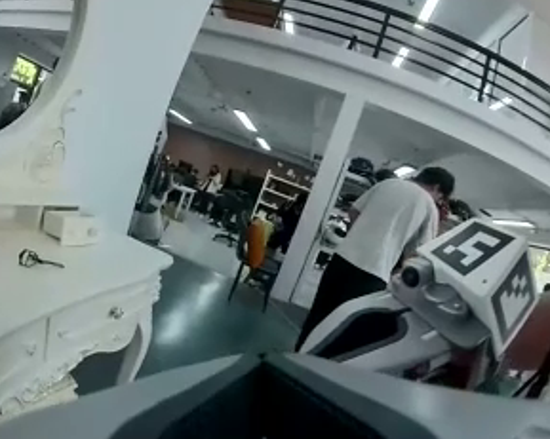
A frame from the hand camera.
So how far away from us is pixel (8, 128) in this picture, in inches? Return JSON.
=> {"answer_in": 22.5}
What's the camera depth reading for pixel (448, 365), in inches? Return JSON.
=> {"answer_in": 7.2}
What is the depth value of pixel (469, 2), in inches? Return JSON.
=> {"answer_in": 141.9}
distance from camera to pixel (366, 80), in inches? Return JSON.
=> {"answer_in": 118.3}
